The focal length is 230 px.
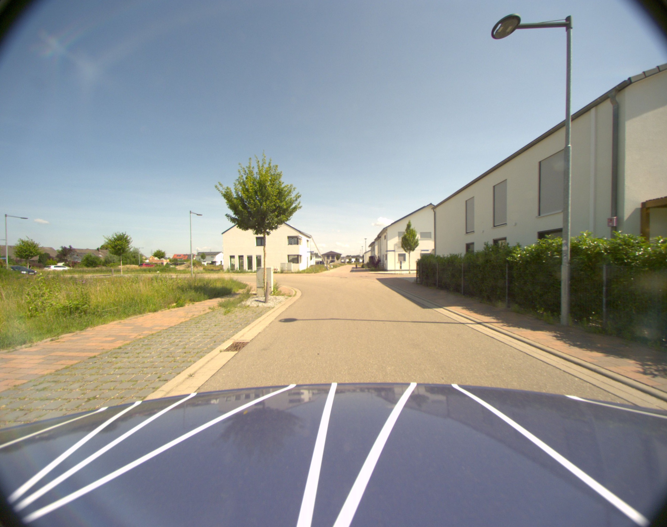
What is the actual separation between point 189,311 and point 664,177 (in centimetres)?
1429

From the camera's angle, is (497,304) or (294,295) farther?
(294,295)

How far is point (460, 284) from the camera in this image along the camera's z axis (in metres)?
9.83

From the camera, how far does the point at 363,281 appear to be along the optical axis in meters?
19.6

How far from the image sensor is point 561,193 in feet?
26.3

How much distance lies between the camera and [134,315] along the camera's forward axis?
703cm

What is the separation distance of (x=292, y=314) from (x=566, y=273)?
722cm

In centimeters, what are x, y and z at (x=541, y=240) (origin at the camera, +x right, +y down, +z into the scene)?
(786, -96, 891)

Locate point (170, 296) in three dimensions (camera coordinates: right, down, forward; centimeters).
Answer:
(-640, 117, 915)

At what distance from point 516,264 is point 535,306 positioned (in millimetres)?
1204

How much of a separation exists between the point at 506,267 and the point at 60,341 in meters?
11.4

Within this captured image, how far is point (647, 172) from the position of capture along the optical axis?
6.07 metres

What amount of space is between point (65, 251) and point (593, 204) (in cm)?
12273

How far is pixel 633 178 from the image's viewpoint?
609 centimetres

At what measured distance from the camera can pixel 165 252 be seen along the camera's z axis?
7272 cm

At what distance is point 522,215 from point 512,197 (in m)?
1.05

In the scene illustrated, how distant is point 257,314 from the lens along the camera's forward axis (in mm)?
7968

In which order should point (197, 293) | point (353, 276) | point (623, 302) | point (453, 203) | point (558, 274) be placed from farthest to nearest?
point (353, 276) > point (453, 203) > point (197, 293) > point (558, 274) > point (623, 302)

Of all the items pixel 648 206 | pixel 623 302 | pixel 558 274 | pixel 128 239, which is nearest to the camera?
pixel 623 302

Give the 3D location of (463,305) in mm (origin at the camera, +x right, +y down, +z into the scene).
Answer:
(4512, 1386, 8221)

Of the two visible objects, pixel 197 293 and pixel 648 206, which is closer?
pixel 648 206

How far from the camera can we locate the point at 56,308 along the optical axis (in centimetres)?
603

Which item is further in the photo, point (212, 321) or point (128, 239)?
point (128, 239)
